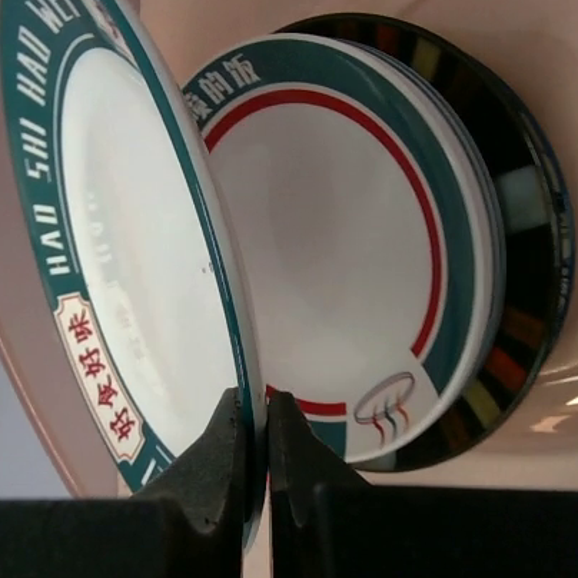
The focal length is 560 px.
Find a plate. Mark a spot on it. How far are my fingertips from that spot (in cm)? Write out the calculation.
Where the fingertips would meet: at (254, 411), depth ~ 14.9 cm
Plate: at (361, 208), depth ~ 25.3 cm
Ahead = object depth - fingertip depth = 25.3 - 14.9 = 10.4 cm
Right of the fingertips ~ 4.7 cm
Down from the fingertips ~ -7.5 cm
Distance = sqrt(ahead**2 + right**2 + down**2) = sqrt(10.4**2 + 4.7**2 + (-7.5)**2) = 13.7 cm
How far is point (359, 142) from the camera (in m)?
0.238
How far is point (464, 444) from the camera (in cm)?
25.4
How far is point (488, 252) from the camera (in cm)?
21.4
